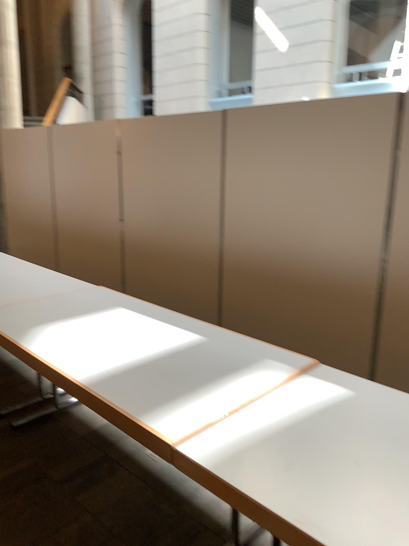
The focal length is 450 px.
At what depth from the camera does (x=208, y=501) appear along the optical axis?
211 centimetres

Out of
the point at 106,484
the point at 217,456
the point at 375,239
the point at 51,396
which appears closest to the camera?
the point at 217,456

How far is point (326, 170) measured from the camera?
108 inches

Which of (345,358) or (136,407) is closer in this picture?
(136,407)

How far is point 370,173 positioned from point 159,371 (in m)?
1.64

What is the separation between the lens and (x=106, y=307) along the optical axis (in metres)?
2.64

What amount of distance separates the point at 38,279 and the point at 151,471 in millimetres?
1613

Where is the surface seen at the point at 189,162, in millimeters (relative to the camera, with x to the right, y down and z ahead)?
(-110, -817, 3533)

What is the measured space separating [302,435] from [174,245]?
8.30ft

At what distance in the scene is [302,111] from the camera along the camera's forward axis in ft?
9.18

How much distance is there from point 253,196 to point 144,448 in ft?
6.73

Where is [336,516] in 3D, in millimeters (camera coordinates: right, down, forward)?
(323, 604, 1100)

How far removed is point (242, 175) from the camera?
10.5ft

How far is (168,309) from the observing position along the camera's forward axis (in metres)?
3.85

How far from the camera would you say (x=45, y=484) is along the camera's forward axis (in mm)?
2236

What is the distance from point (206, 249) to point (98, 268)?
5.08 ft

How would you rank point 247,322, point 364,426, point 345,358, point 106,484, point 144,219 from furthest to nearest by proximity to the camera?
point 144,219 → point 247,322 → point 345,358 → point 106,484 → point 364,426

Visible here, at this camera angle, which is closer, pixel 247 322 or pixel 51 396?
pixel 51 396

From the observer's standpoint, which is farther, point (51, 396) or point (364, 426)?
point (51, 396)

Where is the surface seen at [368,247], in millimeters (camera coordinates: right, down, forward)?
(959, -114, 2637)

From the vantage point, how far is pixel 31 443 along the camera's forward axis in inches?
101

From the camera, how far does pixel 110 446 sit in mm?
2557

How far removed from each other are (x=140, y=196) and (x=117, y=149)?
526mm
